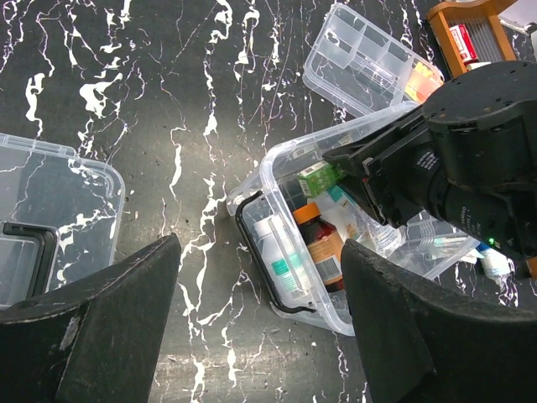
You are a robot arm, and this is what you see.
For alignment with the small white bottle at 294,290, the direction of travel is right.
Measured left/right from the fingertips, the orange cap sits 5.1 cm right.
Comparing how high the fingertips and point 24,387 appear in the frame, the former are higher.
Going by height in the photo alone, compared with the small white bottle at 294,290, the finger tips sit higher.
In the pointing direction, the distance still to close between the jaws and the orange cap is 14.4 cm.
